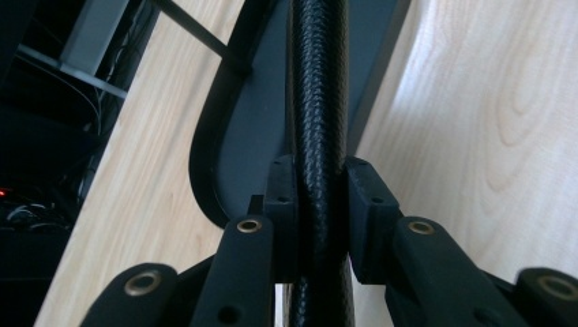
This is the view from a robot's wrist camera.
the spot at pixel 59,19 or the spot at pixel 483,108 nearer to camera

the spot at pixel 483,108

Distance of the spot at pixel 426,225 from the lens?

0.073 metres

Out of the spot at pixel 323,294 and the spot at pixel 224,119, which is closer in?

the spot at pixel 323,294

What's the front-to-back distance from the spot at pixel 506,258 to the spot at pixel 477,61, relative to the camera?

0.032 metres

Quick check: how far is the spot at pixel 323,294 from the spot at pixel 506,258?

0.146 metres

